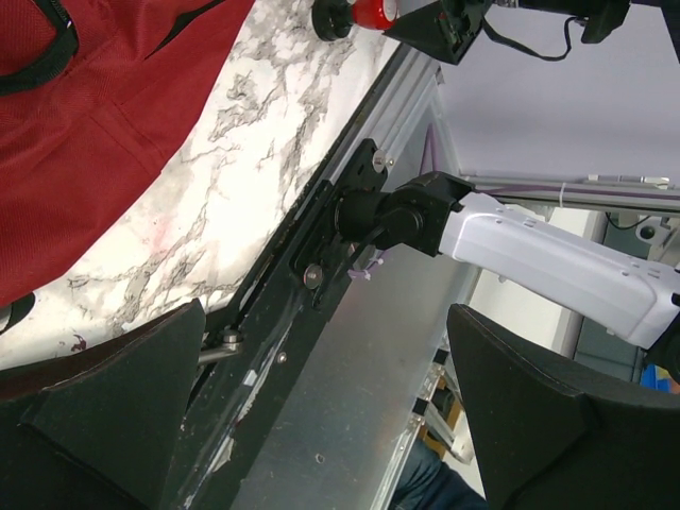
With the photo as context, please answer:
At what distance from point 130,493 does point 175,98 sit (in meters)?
0.26

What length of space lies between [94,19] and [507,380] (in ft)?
0.78

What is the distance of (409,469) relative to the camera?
1074 millimetres

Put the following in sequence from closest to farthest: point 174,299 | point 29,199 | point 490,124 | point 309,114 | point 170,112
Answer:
point 29,199
point 170,112
point 174,299
point 309,114
point 490,124

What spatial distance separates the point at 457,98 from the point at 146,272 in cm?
54.8

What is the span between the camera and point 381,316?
2.096ft

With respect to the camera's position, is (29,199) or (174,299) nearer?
(29,199)

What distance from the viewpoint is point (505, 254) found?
0.38 m

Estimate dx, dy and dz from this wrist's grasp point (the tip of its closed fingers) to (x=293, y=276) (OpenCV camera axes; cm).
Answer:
(-4.8, -0.1, 30.9)

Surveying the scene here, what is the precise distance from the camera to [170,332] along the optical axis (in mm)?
121

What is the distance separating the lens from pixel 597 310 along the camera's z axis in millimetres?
349

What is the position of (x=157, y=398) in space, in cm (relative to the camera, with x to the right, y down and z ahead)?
(-5.1, 3.8, 11.3)

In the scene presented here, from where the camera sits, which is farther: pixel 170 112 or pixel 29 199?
pixel 170 112

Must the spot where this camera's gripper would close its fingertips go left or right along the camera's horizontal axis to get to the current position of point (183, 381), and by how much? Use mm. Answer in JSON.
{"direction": "left", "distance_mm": 44}

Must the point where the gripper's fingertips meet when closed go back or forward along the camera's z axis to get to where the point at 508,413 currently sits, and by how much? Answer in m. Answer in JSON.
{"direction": "back", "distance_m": 0.052}

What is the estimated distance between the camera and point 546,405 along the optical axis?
3.09 inches

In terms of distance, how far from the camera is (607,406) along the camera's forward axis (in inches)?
2.40

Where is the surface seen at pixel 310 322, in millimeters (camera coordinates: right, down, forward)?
(-39, 74, 495)

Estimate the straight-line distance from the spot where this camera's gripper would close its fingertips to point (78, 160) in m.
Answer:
0.19

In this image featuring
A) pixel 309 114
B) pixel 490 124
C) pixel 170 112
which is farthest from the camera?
pixel 490 124

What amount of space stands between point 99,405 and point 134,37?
230 mm

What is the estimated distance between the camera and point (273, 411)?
1.538ft

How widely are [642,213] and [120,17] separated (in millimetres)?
720

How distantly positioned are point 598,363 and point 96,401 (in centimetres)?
249.4

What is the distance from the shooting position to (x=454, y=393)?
0.94 metres

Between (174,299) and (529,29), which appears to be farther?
(529,29)

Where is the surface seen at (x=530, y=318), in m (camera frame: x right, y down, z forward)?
(0.836, 0.259, 1.851)
